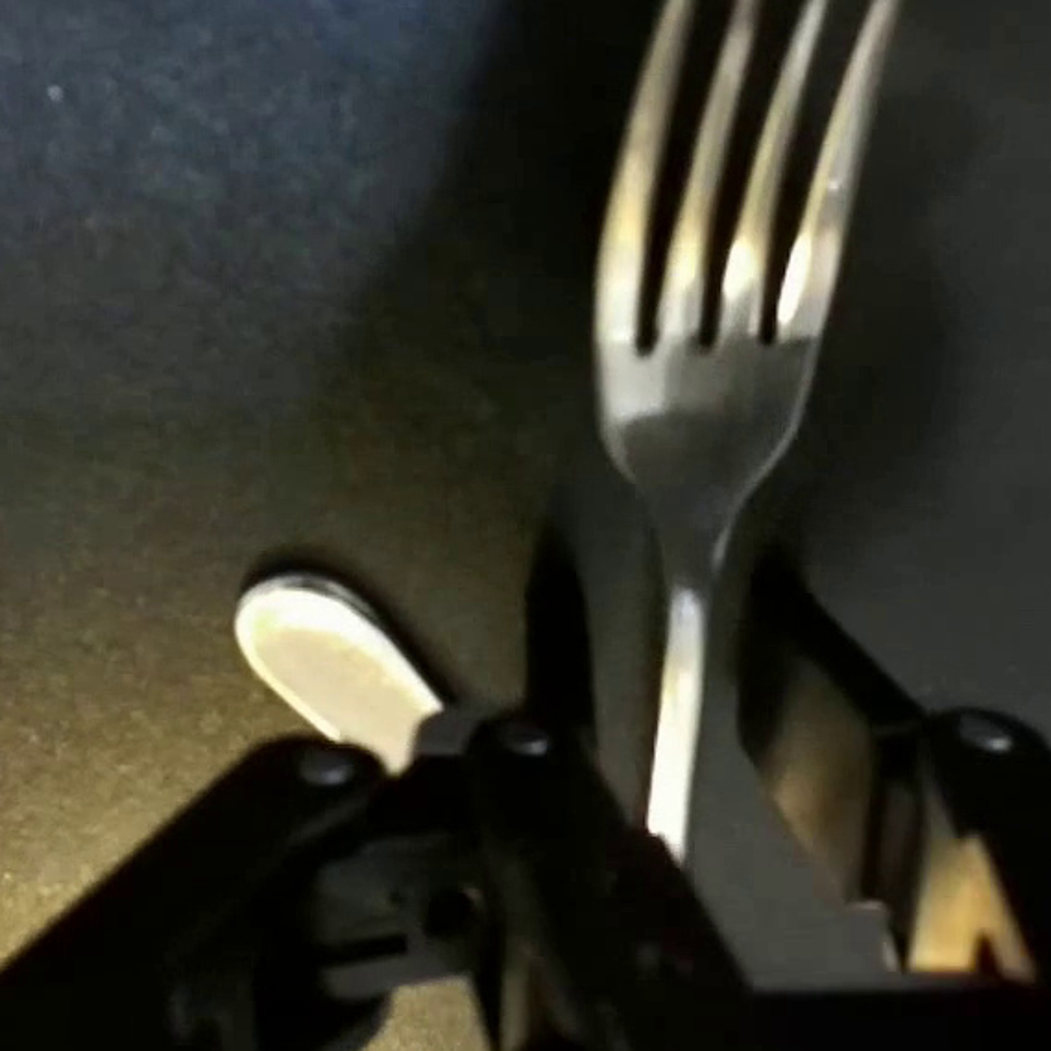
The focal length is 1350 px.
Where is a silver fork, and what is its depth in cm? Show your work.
Pixel: (702, 394)
Edge pixels: (594, 356), (801, 405)
Size in the image = √((801 − 594)² + (405 − 356)²) = 213 px
Actual size ≈ 2.3 cm
Depth = focal length × actual size ÷ size in the image = 1350 × 2.3 ÷ 213 = 14.6 cm
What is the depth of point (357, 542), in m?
0.163
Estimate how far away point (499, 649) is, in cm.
17.2
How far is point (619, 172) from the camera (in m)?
0.135
